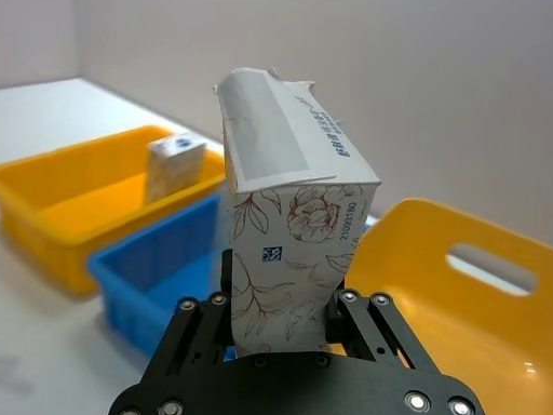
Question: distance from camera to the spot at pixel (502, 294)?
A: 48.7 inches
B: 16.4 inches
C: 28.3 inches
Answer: B

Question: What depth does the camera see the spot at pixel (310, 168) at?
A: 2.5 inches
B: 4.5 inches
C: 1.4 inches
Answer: B

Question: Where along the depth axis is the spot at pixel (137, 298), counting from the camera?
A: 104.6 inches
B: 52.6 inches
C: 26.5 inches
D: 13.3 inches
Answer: D

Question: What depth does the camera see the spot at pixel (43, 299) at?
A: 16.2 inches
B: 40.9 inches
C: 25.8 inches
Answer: A

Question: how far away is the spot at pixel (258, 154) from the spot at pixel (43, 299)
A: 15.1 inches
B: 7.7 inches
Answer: A

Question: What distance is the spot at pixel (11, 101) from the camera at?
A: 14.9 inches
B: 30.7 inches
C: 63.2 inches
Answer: B

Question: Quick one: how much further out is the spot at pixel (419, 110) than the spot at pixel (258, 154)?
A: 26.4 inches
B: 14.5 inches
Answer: B

